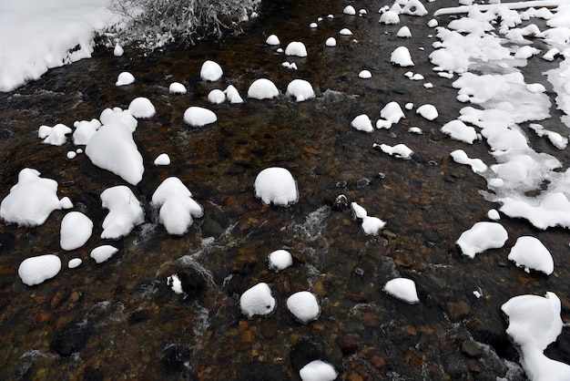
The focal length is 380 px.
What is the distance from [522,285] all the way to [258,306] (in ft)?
8.67

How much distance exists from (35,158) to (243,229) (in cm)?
340

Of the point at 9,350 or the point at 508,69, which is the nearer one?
the point at 9,350

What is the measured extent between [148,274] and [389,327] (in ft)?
7.93

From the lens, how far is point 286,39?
9.19 m

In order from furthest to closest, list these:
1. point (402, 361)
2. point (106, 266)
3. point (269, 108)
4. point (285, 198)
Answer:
point (269, 108)
point (285, 198)
point (106, 266)
point (402, 361)

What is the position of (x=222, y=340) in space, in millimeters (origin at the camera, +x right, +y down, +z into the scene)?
(-553, 1329, 3408)

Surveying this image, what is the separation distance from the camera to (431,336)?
3.45 meters

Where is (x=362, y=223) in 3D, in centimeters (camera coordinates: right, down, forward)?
(91, 39, 450)

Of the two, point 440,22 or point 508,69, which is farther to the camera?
point 440,22

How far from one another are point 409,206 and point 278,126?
2.55 m

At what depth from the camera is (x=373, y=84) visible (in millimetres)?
7434

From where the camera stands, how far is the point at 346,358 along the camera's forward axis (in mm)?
3277

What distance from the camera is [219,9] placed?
9125 millimetres

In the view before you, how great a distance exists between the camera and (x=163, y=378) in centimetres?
314

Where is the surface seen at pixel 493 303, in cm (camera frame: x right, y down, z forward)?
(201, 108, 370)

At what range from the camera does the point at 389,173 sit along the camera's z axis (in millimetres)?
5254

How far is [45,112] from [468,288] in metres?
6.94

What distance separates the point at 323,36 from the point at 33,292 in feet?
26.8

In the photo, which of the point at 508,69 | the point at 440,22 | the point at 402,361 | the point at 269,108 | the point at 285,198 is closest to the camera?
the point at 402,361

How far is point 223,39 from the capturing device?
9.21 m

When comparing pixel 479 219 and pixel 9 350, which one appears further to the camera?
pixel 479 219

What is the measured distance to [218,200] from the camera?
16.0 ft
